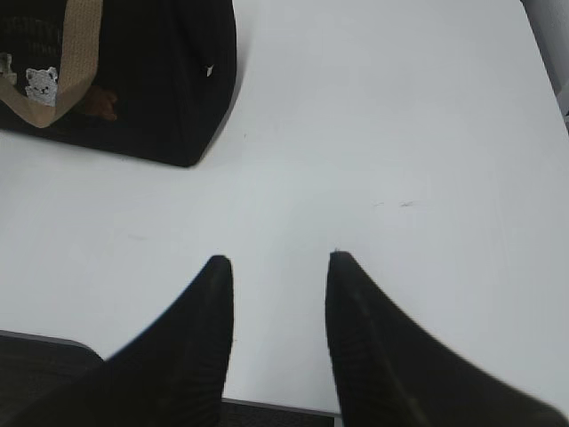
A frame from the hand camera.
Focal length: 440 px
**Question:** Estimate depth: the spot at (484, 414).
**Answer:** 0.057 m

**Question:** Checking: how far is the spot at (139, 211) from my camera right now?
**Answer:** 0.402 m

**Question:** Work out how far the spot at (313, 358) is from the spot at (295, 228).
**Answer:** 0.116 m

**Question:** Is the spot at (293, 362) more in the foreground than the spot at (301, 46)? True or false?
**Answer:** true

